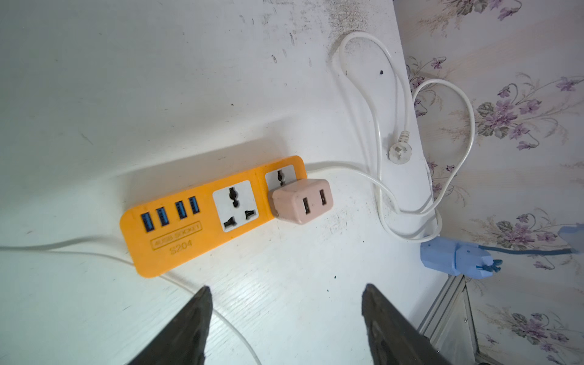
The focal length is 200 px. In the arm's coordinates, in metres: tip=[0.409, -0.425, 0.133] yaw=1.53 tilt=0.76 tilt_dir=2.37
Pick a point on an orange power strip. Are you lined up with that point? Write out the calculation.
Orange power strip: pixel (179, 226)
Where the gripper would land if lowered vertically: (221, 243)
Offset right in the image ≈ -0.039 m
Offset up in the image ≈ 0.022 m
Image right, in the arm's axes = (cos(yaw), sin(yaw)) = (cos(1.53), sin(1.53)) = (0.041, 0.999)
Image up, in the arm's axes = (-sin(yaw), cos(yaw)) = (-0.999, 0.041)
Move = offset right × image right + offset up × image up = -0.039 × (0.041, 0.999) + 0.022 × (-0.999, 0.041) = (-0.024, -0.038) m
Goal = tip + move = (0.409, -0.425) + (-0.024, -0.038) = (0.385, -0.463) m
Distance to move = √((-0.024)² + (-0.038)²) = 0.045 m
Lined up (within 0.02 m)? 0.045 ≥ 0.02, so no
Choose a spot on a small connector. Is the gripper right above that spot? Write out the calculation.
Small connector: pixel (303, 199)
Where the gripper would land if lowered vertically: (221, 243)
Offset right in the image ≈ 0.044 m
Offset up in the image ≈ 0.041 m
Image right, in the arm's axes = (cos(yaw), sin(yaw)) = (cos(1.53), sin(1.53)) = (0.041, 0.999)
Image up, in the arm's axes = (-sin(yaw), cos(yaw)) = (-0.999, 0.041)
Move = offset right × image right + offset up × image up = 0.044 × (0.041, 0.999) + 0.041 × (-0.999, 0.041) = (-0.039, 0.046) m
Goal = tip + move = (0.409, -0.425) + (-0.039, 0.046) = (0.370, -0.379) m
Distance to move = √((-0.039)² + 0.046²) = 0.060 m
Lined up (within 0.02 m)? 0.060 ≥ 0.02, so no
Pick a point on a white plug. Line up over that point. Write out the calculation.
White plug: pixel (400, 150)
Where the gripper would land if lowered vertically: (221, 243)
Offset right in the image ≈ 0.285 m
Offset up in the image ≈ 0.114 m
Image right, in the arm's axes = (cos(yaw), sin(yaw)) = (cos(1.53), sin(1.53)) = (0.041, 0.999)
Image up, in the arm's axes = (-sin(yaw), cos(yaw)) = (-0.999, 0.041)
Move = offset right × image right + offset up × image up = 0.285 × (0.041, 0.999) + 0.114 × (-0.999, 0.041) = (-0.102, 0.289) m
Goal = tip + move = (0.409, -0.425) + (-0.102, 0.289) = (0.307, -0.136) m
Distance to move = √((-0.102)² + 0.289²) = 0.306 m
Lined up before the move (within 0.02 m)? 0.306 ≥ 0.02, so no
